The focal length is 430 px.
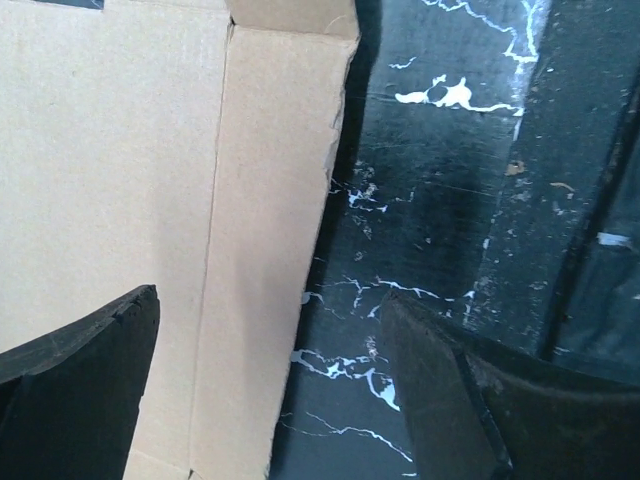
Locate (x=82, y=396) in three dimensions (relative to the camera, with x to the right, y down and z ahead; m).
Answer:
(-0.049, 0.033, 0.085)

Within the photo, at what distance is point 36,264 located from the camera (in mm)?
236

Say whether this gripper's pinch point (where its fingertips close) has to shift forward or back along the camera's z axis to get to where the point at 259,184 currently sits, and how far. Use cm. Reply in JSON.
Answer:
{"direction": "forward", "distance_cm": 4.1}

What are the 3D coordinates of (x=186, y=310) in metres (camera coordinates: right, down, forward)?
(-0.071, 0.037, 0.223)

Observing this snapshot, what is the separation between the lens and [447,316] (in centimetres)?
19.3

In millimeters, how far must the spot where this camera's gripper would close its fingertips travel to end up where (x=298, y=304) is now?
58

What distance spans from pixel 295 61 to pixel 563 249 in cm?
12.7

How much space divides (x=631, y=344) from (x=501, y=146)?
0.096 meters

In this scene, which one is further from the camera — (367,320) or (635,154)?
(367,320)

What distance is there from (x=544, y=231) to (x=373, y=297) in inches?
2.86

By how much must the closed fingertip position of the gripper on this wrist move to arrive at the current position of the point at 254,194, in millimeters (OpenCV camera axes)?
(-12, -39, 44)

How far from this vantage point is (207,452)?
0.840 ft

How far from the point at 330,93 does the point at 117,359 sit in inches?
4.49

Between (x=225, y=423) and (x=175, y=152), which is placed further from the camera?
(x=225, y=423)

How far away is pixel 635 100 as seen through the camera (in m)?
0.157

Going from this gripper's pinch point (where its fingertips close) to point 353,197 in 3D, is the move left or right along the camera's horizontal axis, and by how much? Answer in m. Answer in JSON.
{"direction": "right", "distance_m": 0.032}

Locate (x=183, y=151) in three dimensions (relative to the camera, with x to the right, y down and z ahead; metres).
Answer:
(-0.063, -0.041, 0.193)

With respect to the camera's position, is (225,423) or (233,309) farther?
(225,423)

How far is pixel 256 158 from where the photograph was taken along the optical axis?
0.608ft

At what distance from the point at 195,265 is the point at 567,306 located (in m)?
0.165

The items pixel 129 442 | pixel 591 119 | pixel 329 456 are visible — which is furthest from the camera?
pixel 329 456

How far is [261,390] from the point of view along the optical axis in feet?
0.749

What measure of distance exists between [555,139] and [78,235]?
226 millimetres

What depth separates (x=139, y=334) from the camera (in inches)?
4.77

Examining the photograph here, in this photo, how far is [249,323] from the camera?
0.215 meters

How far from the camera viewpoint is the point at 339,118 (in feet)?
0.513

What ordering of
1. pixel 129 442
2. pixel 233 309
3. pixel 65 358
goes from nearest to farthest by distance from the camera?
pixel 65 358 → pixel 129 442 → pixel 233 309
